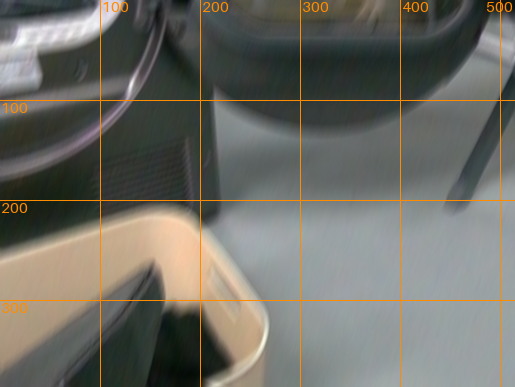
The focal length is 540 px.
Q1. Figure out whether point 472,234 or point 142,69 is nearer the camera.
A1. Should be point 142,69.

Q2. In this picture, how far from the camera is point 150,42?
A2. The depth is 81.5cm.

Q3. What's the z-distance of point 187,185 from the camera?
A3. Looks like 94.5cm.

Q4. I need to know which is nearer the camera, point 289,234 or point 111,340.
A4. Point 111,340 sits closer.

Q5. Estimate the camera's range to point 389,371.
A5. It's about 73.3cm away.

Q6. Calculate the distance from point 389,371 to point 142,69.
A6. Roughly 56.7cm.

